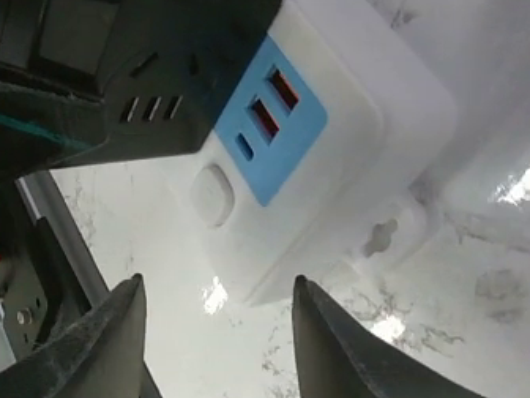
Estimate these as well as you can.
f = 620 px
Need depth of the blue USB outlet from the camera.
15.9 cm

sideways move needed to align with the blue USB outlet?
Right: 1.4 cm

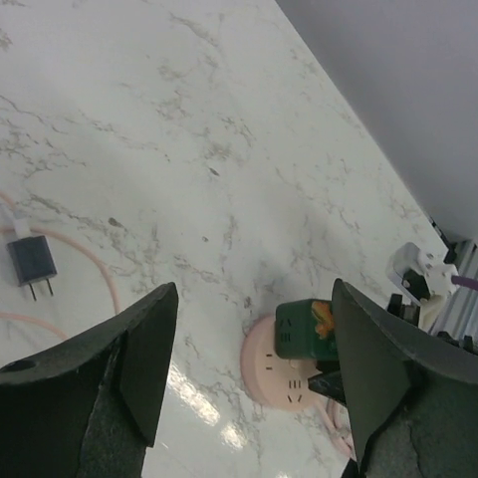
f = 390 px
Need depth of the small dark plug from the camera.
30.3 cm

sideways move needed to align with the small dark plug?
Left: 17.7 cm

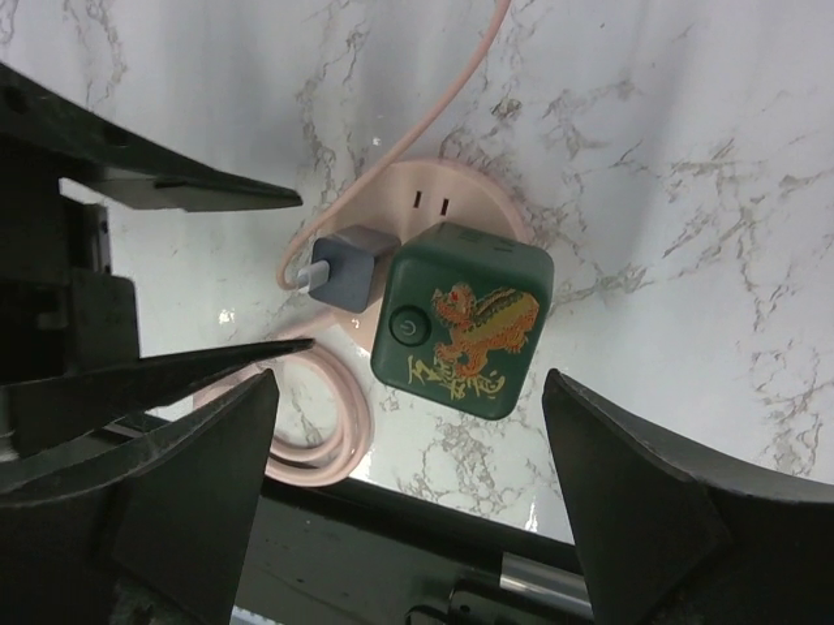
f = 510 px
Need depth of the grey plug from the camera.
20.5 cm

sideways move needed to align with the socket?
Right: 0.8 cm

